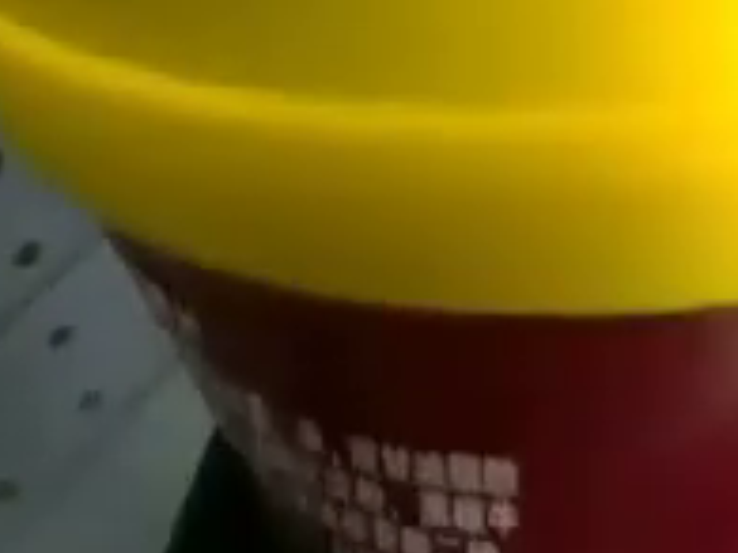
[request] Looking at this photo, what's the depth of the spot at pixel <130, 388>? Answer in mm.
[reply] 285 mm
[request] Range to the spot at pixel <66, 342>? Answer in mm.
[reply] 261 mm
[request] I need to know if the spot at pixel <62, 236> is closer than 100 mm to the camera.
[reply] no
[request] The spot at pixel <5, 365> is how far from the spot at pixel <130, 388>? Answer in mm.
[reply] 41 mm
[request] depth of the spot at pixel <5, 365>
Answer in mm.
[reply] 249 mm
